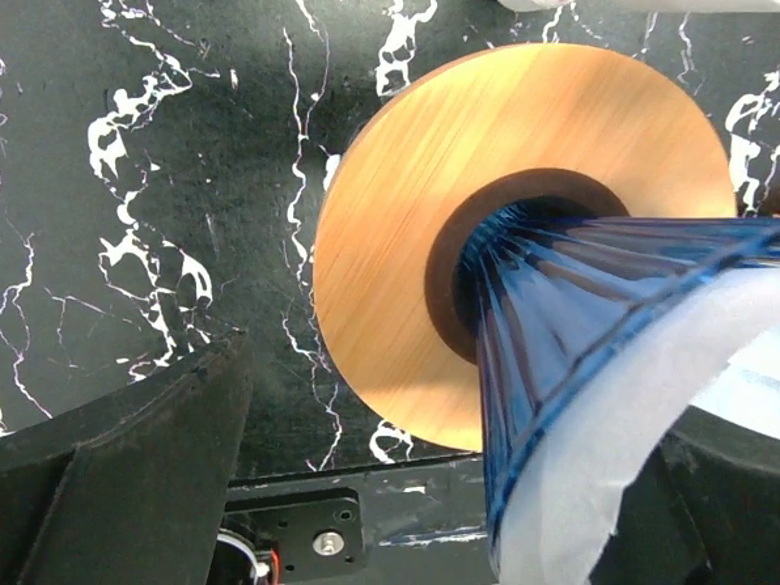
If I'm looking through this camera, how far away is the blue ribbed dripper? I need it in mm.
roughly 100 millimetres
Does the blue ribbed dripper appear on the right-hand side relative to the gripper? (yes/no)
yes
